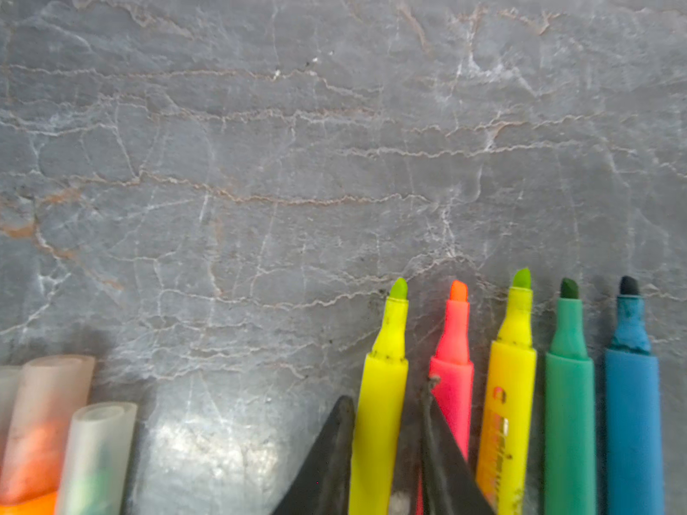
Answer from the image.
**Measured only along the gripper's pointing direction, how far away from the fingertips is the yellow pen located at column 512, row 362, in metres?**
About 0.010 metres.

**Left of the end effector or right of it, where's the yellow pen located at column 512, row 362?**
Right.

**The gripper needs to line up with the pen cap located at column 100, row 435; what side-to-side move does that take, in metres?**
Left: 0.083 metres.

